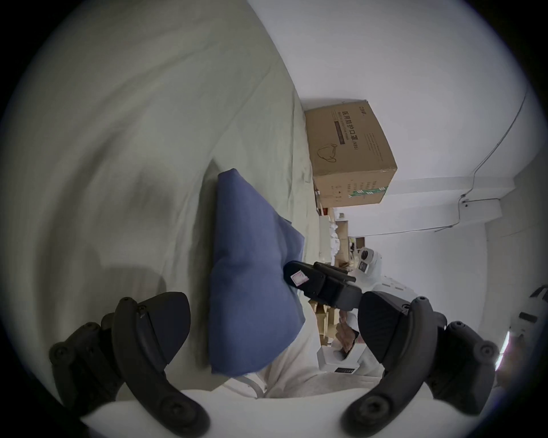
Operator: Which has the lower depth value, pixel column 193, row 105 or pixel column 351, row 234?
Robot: pixel column 193, row 105
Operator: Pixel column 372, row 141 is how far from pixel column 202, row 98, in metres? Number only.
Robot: 0.976
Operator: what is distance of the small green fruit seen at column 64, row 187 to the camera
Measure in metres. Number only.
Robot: Not in this picture.
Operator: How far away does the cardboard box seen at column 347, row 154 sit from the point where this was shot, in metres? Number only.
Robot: 0.814
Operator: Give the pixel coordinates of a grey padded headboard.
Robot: Not in this picture.
